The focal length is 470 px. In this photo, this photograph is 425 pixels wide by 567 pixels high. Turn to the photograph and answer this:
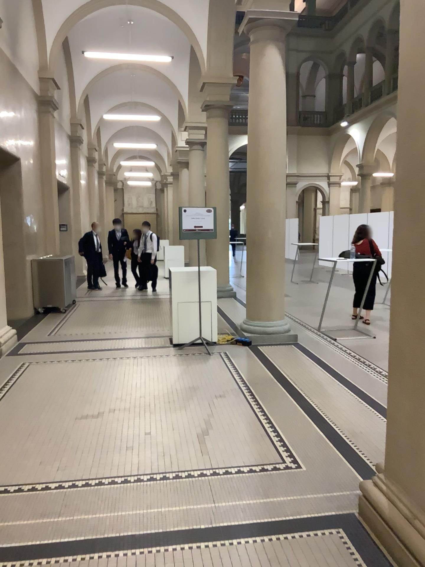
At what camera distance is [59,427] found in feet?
12.0

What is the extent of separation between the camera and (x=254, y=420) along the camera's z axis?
3.76 metres

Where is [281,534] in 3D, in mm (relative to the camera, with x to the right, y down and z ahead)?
(355, 1310, 2406)

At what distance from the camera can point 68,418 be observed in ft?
12.5

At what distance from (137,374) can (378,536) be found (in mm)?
3099

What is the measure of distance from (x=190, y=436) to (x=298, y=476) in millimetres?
901

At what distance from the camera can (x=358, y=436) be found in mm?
3459

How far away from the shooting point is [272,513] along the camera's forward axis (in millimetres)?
2551

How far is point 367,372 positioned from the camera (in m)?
4.87

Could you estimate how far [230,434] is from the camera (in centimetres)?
352

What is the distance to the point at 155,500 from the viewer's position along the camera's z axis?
268 cm

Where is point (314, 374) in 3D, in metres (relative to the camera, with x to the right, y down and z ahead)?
(1.06, 1.00, 4.86)

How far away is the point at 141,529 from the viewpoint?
244 cm

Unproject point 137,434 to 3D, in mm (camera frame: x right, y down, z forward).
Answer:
(-556, 1173, 3523)

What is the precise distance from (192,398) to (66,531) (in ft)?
6.37
